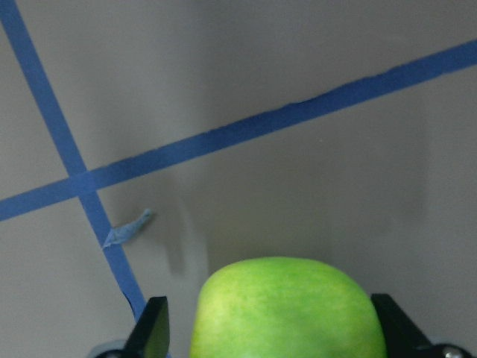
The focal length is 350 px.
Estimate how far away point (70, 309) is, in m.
0.176
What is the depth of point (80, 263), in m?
0.169
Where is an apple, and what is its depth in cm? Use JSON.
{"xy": [265, 307], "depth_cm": 12.5}
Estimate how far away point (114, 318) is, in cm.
17.7
